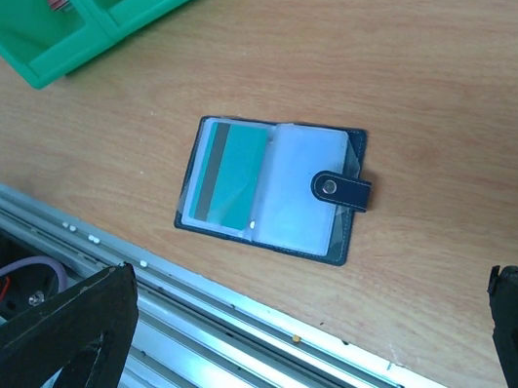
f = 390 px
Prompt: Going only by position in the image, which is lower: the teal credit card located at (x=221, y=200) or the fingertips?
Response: the fingertips

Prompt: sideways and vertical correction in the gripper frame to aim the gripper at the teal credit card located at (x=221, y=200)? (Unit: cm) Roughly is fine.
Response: 7 to the left; 10 down

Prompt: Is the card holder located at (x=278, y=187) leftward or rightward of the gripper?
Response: left

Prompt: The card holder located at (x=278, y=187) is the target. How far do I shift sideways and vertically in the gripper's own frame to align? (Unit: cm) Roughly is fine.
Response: 3 to the left; 9 down

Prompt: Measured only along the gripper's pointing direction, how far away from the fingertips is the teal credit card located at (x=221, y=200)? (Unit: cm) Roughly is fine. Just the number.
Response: 20

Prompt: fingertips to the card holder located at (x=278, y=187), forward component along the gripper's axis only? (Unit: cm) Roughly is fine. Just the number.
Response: 19

